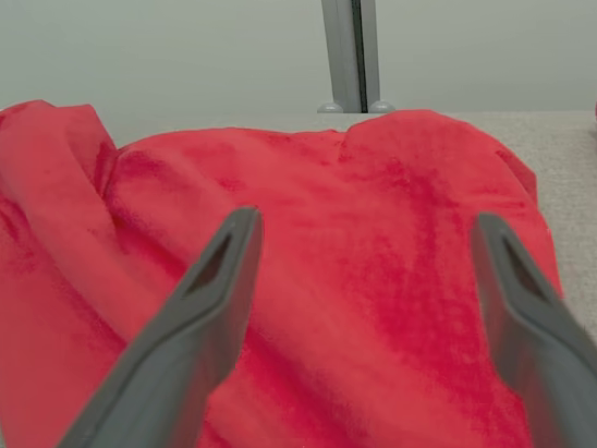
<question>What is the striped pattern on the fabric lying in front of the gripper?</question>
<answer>There are no stripes; it's plain.</answer>
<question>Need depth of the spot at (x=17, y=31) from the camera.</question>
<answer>770 millimeters</answer>
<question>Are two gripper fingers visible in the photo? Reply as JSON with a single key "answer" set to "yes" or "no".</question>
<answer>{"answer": "yes"}</answer>
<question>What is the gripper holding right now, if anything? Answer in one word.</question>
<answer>Nothing</answer>
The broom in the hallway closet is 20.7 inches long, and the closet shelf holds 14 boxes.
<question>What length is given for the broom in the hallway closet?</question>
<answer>The broom is 20.7 inches long.</answer>
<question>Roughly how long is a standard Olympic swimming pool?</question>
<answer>50 meters</answer>
